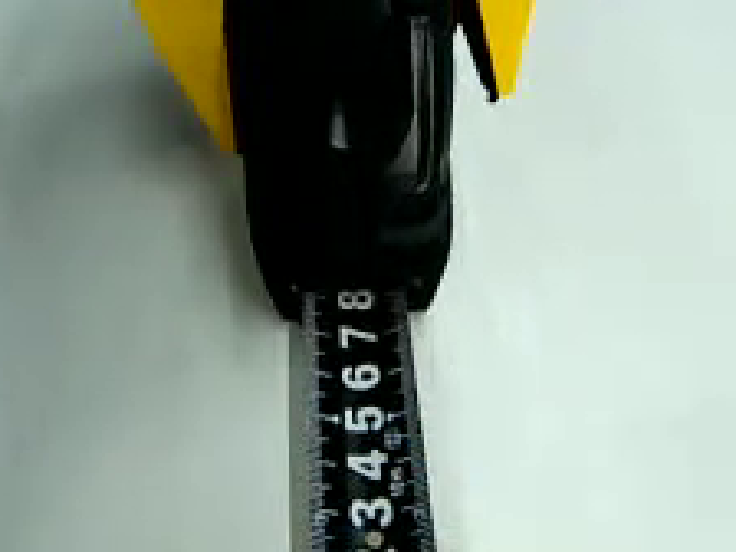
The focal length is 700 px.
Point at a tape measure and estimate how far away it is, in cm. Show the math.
Pixel: (366, 468)
Opposite edges: (310, 490), (424, 479)
Size in pixels = √((424 − 310)² + (490 − 479)²) = 115 px
Real size ≈ 2.2 cm
Depth = focal length × real size ÷ size in pixels = 700 × 2.2 ÷ 115 = 13.4 cm
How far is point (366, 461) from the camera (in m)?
0.134
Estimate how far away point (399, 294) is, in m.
0.160
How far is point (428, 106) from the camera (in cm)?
13.7
